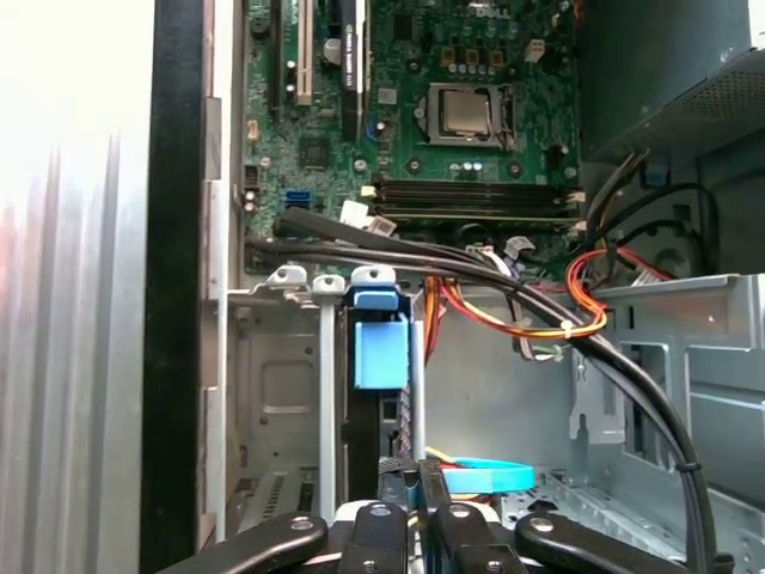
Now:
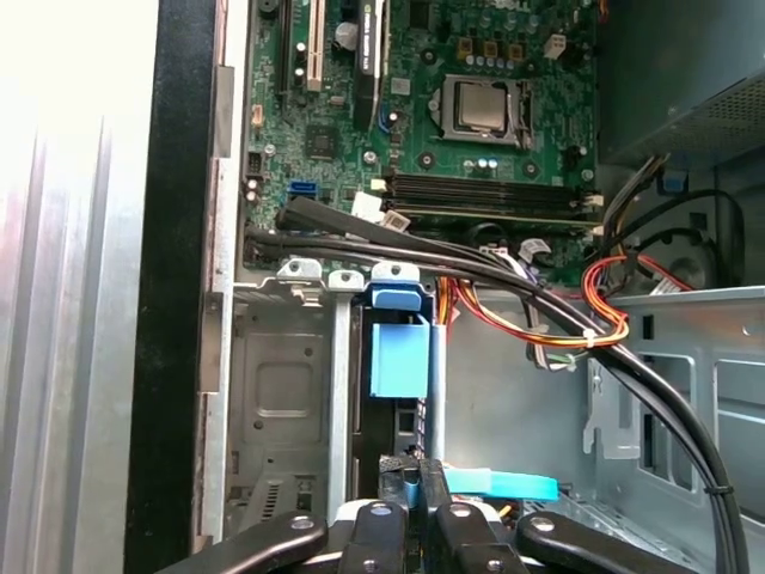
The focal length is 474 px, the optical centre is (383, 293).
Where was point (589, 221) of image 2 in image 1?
[571, 218]
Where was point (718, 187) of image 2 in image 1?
[701, 178]
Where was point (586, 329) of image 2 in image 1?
[564, 321]
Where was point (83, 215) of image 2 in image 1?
[95, 230]
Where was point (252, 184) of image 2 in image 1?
[250, 196]
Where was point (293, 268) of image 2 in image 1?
[281, 275]
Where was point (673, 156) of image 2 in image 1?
[653, 151]
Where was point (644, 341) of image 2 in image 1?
[627, 330]
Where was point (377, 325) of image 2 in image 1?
[359, 324]
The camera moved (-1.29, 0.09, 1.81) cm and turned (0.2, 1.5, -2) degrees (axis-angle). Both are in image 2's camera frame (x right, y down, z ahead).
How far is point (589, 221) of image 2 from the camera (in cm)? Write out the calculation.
Same point in image 1: (571, 218)
Lens distortion: small
Corrected for the turn = (571, 218) rotated by (-0.2, -1.5, 2) degrees = (559, 227)
Shift in x = 559 - 589 = -30 px
Pixels from centre = 559 - 383 = 176 px
Depth = (focal length · move right - pixels from centre · move ahead) / shift = (474 · (-1.29) - 176 · 1.81) / (-30) = (-611.46 - 318.56) / (-30) = -930.02 / (-30) = 31.0 cm
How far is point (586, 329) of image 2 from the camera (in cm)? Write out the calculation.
Same point in image 1: (564, 321)
Lens distortion: small
Corrected for the turn = (564, 321) rotated by (-0.2, -1.5, 2) degrees = (549, 328)
Shift in x = 549 - 586 = -37 px
Pixels from centre = 549 - 383 = 166 px
Depth = (focal length · move right - pixels from centre · move ahead) / shift = (474 · (-1.29) - 166 · 1.81) / (-37) = (-611.46 - 300.46) / (-37) = -911.92 / (-37) = 24.6 cm
